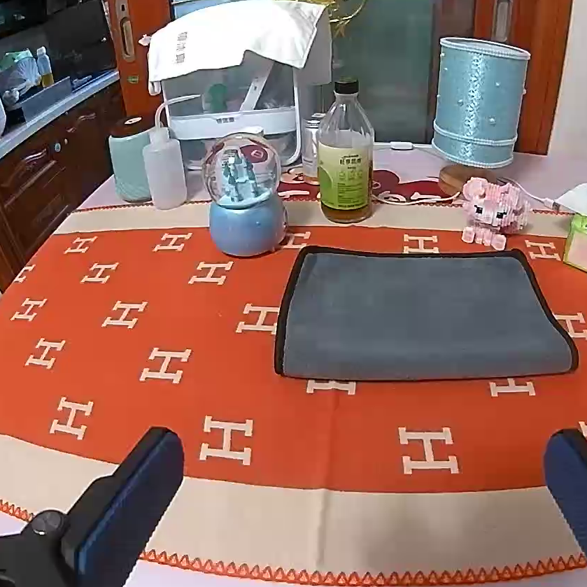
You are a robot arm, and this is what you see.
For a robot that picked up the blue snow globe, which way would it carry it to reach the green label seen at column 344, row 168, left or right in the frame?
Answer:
Right.
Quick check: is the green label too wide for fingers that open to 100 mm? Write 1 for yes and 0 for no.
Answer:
0
